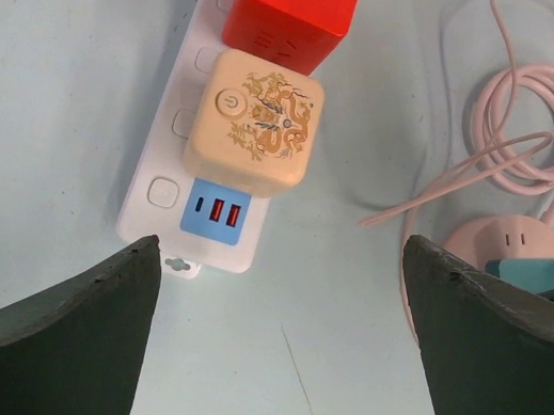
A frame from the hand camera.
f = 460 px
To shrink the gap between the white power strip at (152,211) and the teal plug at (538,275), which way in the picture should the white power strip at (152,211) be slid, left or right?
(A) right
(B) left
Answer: (A)
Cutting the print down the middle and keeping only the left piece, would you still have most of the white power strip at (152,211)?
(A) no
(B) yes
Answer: (B)
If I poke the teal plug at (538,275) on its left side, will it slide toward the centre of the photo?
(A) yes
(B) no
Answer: (B)
